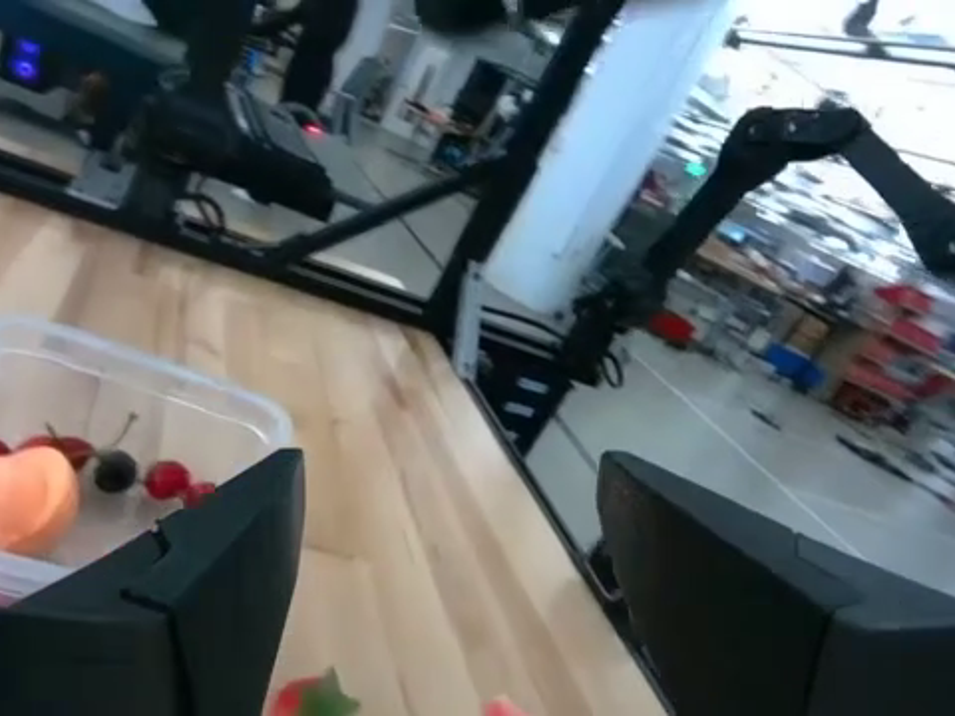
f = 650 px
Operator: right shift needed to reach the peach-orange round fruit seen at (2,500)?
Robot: no
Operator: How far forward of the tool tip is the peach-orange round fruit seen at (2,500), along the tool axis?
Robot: Around 13.0cm to go.
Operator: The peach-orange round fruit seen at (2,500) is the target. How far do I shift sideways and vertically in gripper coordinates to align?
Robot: Go 17.2cm to the left and 8.7cm down.
